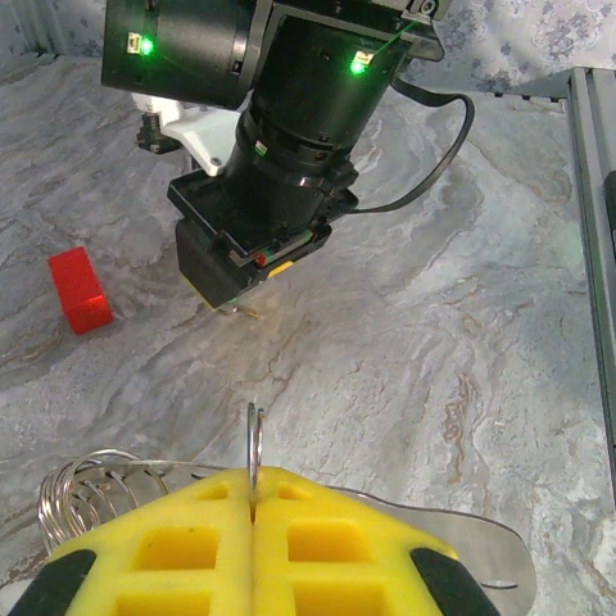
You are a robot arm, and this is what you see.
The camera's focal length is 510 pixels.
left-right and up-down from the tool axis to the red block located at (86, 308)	11.4 cm to the left and 8.2 cm down
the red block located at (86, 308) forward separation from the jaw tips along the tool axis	25.1 cm
